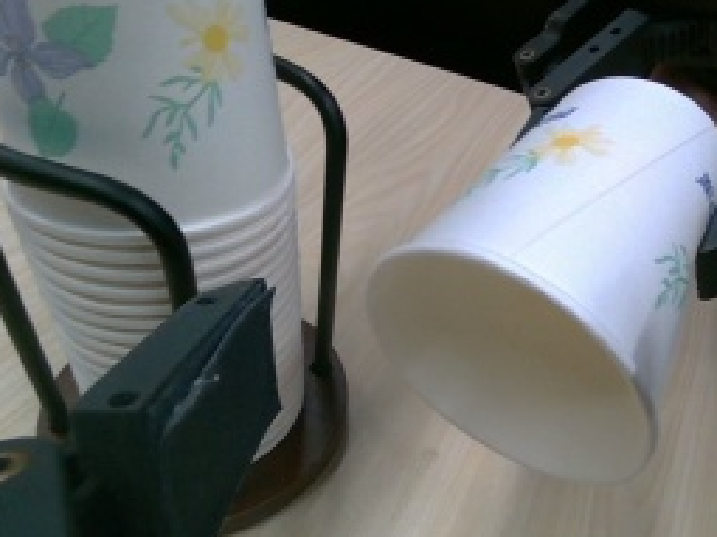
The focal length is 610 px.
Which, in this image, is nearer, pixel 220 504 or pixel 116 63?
pixel 220 504

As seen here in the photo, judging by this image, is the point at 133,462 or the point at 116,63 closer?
the point at 133,462

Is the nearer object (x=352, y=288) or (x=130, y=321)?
(x=130, y=321)

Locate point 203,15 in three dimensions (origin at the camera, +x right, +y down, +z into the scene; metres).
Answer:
(-0.031, -0.052, 0.131)

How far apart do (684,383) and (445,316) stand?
0.704 ft

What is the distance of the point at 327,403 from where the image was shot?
0.780 ft

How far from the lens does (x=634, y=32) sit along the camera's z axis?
186 millimetres

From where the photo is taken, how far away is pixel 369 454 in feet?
0.77

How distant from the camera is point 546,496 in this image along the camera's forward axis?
0.22 m

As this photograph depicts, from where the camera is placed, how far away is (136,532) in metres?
0.07

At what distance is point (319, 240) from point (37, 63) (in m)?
0.22

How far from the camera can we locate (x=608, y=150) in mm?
126

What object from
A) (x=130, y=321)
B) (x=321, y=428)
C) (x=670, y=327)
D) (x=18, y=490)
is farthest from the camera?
(x=321, y=428)

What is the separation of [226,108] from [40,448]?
0.306 feet

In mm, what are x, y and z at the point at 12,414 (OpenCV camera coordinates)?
(-124, 53, 241)

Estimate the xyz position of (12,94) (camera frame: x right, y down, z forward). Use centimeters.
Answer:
(-7.0, -3.6, 13.7)

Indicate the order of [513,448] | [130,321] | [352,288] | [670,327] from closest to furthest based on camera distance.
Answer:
[670,327]
[513,448]
[130,321]
[352,288]

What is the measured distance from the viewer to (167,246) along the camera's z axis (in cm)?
13.7

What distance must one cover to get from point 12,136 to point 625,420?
0.14 meters

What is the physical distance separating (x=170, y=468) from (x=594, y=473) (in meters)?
0.09

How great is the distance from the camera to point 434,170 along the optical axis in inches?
16.35

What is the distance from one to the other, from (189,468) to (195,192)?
87 millimetres

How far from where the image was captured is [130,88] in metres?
0.13
